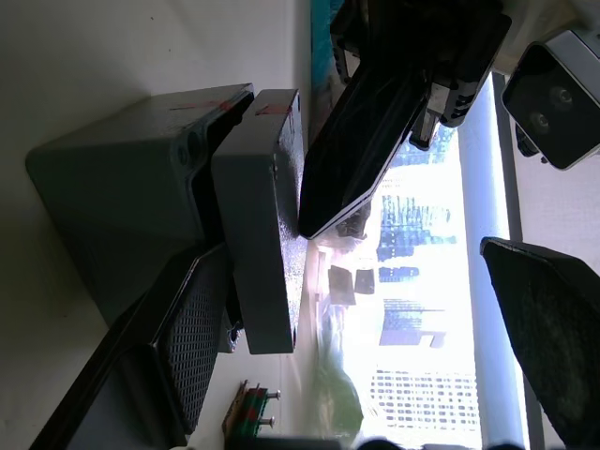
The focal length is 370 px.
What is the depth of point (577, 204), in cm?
75.1
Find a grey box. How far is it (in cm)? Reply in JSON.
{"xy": [259, 159], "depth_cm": 8.4}
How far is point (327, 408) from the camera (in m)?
0.510
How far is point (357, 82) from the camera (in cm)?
12.1
